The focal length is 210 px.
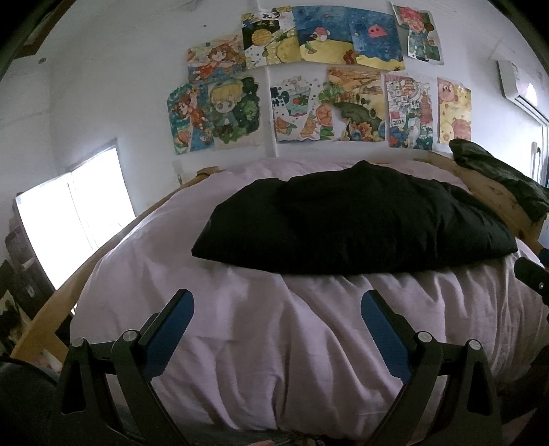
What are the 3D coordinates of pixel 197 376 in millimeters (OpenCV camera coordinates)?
(-81, 153, 171)

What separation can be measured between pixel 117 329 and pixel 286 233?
24.8 centimetres

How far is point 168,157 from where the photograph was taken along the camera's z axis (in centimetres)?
100.8

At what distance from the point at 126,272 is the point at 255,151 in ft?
2.694

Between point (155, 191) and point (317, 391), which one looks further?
point (155, 191)

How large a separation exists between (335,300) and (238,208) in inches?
6.63

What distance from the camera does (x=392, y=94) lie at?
719 mm

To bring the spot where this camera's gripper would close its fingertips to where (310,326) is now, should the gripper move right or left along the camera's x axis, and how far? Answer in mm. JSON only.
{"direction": "right", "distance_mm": 36}

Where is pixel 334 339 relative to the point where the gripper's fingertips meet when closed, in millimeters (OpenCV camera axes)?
(59, 75, 58)

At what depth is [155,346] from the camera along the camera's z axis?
0.066m

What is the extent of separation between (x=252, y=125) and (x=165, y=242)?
75.5 centimetres

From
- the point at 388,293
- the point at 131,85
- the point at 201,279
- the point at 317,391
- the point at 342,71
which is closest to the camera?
the point at 317,391

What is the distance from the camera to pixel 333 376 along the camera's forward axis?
0.531 ft

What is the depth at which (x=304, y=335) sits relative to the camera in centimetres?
18.8

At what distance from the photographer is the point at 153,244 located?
321 millimetres

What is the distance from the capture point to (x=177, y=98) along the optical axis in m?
0.839

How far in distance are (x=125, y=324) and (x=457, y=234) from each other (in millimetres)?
436

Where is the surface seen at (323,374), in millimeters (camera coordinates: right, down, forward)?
(46, 138, 165)

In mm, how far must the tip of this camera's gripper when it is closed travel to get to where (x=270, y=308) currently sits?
93

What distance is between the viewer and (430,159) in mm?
767

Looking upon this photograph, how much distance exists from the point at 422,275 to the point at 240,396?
0.268m

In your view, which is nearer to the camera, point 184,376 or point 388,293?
point 184,376

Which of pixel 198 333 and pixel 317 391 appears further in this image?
pixel 198 333

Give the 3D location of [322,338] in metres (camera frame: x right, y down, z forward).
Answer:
(0.046, 0.108, 0.188)

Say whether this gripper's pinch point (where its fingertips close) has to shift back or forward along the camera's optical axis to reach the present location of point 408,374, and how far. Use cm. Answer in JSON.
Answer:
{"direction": "back", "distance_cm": 7.8}

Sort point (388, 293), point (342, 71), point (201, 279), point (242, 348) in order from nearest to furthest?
1. point (242, 348)
2. point (388, 293)
3. point (201, 279)
4. point (342, 71)

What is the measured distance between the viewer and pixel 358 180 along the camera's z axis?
0.281m
